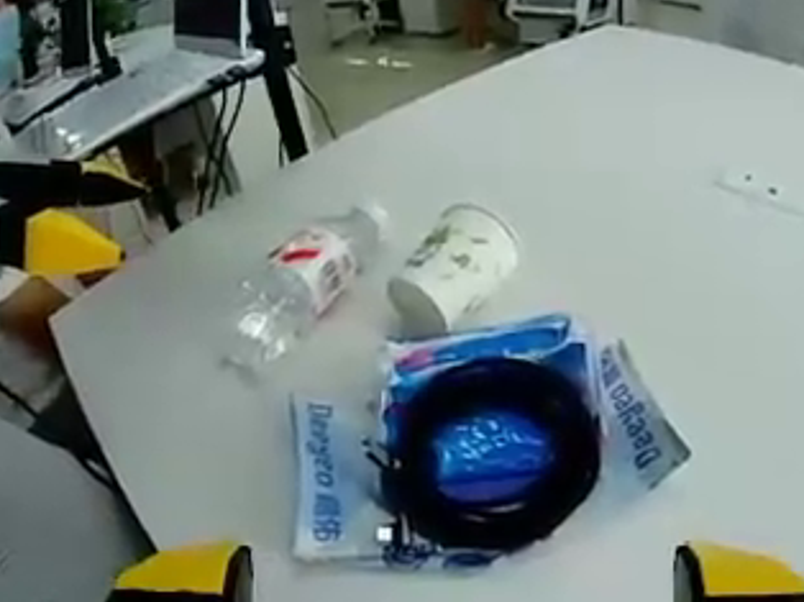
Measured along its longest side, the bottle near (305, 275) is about 16.7 cm.
